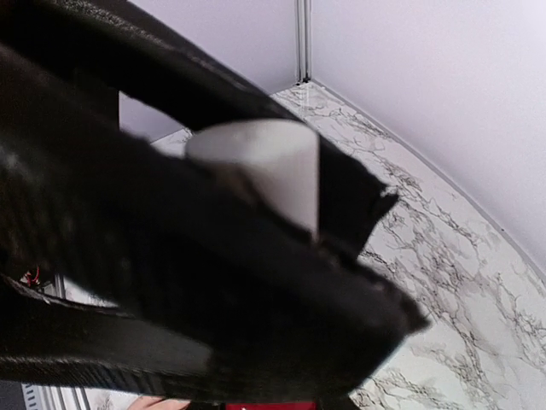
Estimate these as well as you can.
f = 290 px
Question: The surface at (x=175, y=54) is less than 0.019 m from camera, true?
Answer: no

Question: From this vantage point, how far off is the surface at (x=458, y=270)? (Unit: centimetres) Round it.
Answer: 38 cm

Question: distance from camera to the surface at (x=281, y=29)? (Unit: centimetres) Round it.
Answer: 69 cm

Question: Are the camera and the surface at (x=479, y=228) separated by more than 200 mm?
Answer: yes

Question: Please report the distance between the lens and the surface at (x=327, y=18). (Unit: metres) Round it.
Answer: 0.62 m

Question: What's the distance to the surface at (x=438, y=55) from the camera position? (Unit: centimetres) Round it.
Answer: 43 cm

